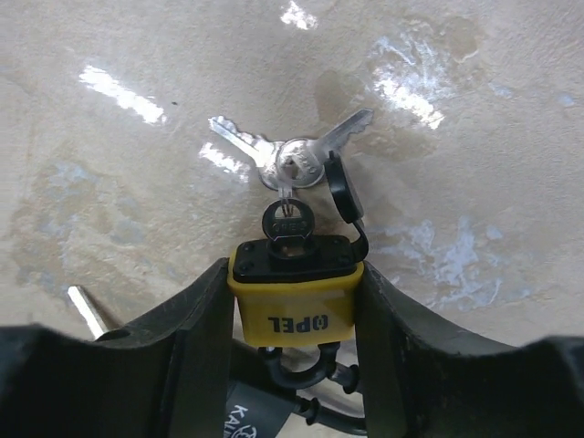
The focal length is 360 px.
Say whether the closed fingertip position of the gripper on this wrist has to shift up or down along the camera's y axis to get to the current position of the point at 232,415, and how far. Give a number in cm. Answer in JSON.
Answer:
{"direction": "down", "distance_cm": 6.9}

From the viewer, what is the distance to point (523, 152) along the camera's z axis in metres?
0.131

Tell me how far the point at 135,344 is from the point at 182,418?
0.063 ft

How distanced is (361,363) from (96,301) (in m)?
0.133

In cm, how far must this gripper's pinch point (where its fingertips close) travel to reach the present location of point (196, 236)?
4.5

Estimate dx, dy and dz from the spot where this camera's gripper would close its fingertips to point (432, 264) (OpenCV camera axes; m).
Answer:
(0.058, -0.001, 0.003)

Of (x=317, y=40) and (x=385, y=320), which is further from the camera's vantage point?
(x=317, y=40)

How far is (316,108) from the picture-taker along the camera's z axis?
0.425ft

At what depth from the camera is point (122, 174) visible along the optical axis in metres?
0.145

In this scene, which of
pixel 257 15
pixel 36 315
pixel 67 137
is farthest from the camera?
pixel 36 315

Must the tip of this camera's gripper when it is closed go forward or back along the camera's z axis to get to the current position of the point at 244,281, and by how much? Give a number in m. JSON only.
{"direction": "back", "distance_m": 0.023}

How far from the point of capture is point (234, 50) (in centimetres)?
12.4

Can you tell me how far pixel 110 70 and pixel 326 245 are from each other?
0.334 feet

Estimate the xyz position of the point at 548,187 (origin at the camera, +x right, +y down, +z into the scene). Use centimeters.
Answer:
(9.5, -1.4, 13.5)

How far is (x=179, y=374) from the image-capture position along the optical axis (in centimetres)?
6.6

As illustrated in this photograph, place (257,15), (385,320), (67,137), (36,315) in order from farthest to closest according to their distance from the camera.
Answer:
(36,315) → (67,137) → (257,15) → (385,320)

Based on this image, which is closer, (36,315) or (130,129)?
(130,129)

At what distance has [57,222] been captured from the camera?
6.18 inches

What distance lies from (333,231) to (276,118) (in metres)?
0.051

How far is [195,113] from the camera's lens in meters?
0.133

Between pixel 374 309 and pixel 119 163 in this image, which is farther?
pixel 119 163

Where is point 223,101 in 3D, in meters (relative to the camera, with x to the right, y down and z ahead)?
(-0.028, -0.045, 0.131)

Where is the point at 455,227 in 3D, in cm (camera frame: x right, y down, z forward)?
(6.3, 0.1, 14.5)

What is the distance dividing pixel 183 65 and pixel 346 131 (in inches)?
2.47

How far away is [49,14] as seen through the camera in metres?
0.123

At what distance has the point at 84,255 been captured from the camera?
0.536 feet
